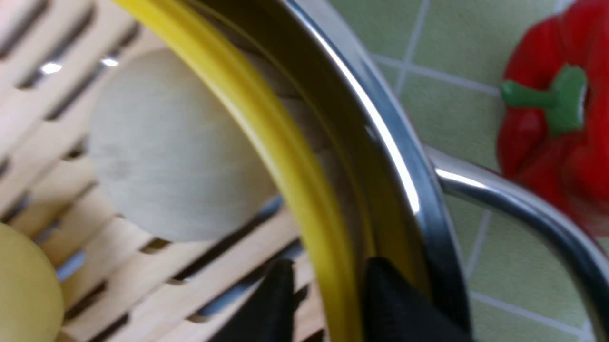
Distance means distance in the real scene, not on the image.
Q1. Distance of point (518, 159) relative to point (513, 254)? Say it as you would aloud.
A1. four centimetres

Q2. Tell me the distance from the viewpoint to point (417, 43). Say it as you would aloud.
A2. seventeen centimetres

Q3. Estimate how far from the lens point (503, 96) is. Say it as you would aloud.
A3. sixteen centimetres

